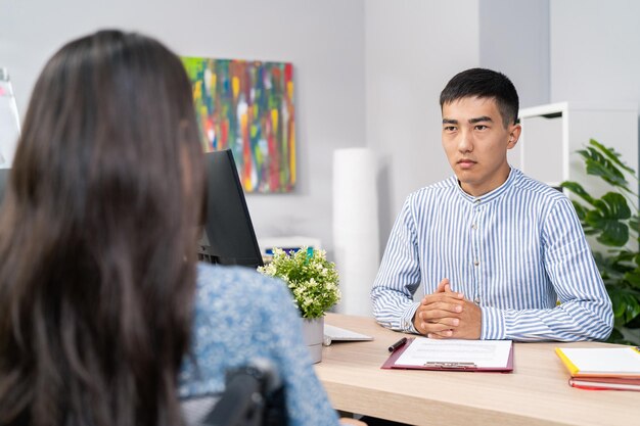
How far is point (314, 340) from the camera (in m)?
1.722
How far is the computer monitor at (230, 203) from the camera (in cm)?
185.8
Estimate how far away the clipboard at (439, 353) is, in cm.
161.1
